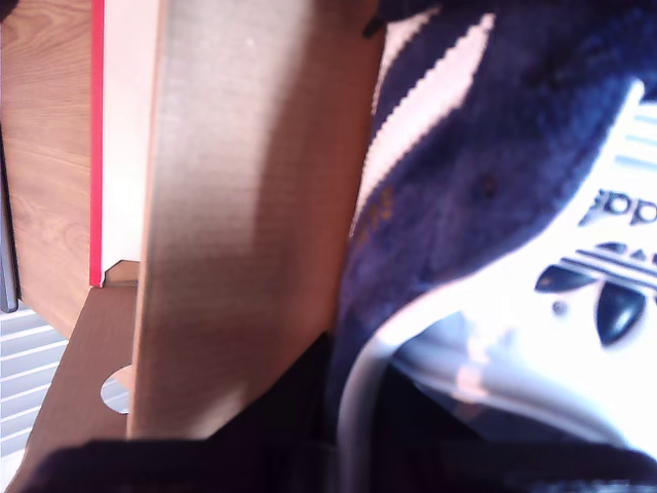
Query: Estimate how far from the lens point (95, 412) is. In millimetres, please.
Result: Roughly 208 mm.
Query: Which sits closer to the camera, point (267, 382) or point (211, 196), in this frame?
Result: Point (211, 196).
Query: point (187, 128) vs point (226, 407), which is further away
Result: Point (226, 407).
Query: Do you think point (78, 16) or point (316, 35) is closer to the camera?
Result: Point (316, 35).
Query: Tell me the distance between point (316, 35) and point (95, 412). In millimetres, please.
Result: Roughly 188 mm.
